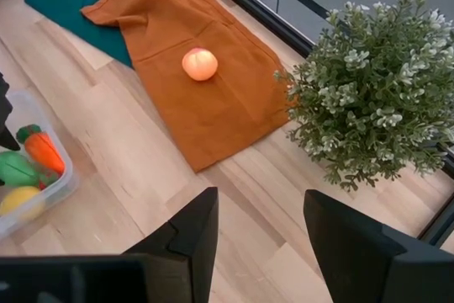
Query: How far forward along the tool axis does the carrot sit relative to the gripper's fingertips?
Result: 10.3 inches.
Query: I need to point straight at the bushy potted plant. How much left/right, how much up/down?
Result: 4.9 inches right and 1.1 inches up.
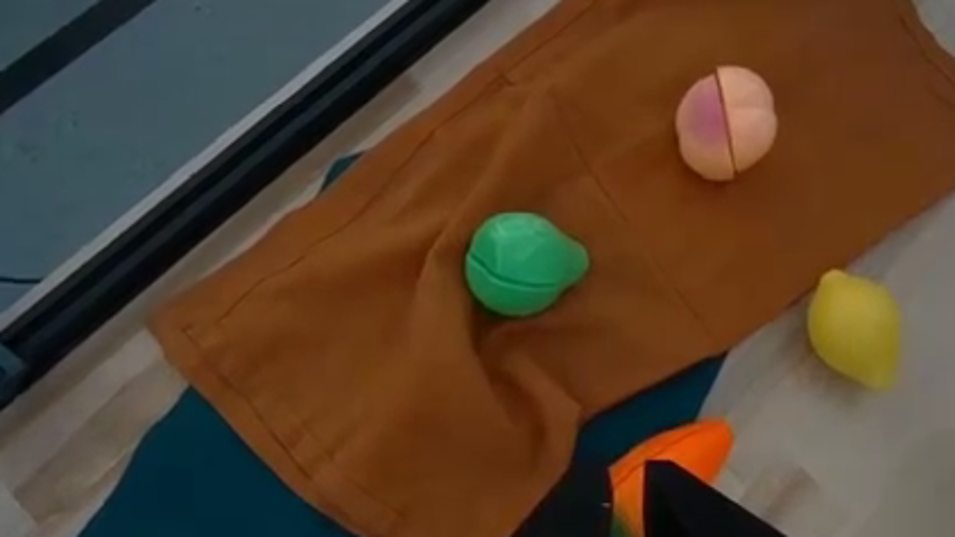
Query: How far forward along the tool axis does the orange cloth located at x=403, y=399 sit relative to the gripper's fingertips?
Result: 8.6 inches.
